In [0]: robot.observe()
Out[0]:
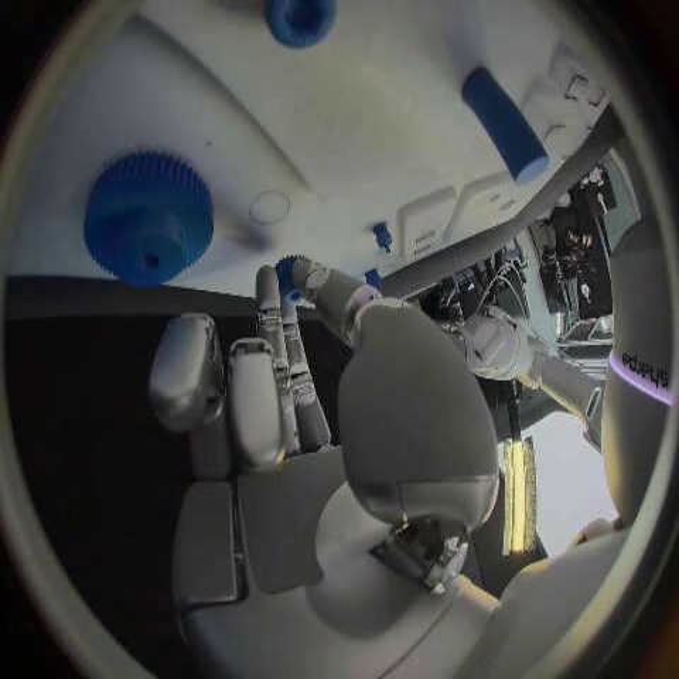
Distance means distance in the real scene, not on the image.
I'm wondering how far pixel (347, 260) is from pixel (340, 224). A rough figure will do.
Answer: 7cm
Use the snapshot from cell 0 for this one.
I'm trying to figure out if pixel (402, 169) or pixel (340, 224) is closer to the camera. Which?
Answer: pixel (402, 169)
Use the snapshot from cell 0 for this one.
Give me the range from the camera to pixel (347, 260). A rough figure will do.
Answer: 20cm
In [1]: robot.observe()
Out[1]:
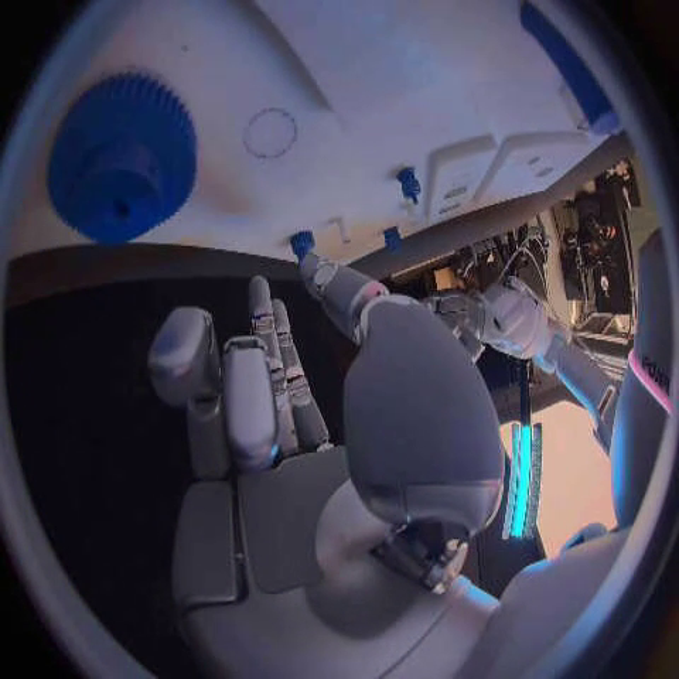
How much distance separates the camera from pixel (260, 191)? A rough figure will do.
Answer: 9cm
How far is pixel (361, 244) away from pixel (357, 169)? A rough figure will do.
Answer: 15cm
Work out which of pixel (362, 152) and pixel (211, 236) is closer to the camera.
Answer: pixel (362, 152)
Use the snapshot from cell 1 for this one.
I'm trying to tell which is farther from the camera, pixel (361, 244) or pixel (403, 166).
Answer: pixel (361, 244)
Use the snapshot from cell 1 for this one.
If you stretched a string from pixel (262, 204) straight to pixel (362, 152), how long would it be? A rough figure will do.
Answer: 7cm
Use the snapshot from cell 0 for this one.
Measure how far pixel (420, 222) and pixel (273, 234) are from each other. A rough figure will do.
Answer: 13cm
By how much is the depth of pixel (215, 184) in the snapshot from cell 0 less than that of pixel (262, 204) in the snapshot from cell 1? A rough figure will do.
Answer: 4cm
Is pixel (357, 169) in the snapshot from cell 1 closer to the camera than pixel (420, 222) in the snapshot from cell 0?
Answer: yes
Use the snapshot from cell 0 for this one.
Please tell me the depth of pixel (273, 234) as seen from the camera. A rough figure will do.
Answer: 12cm
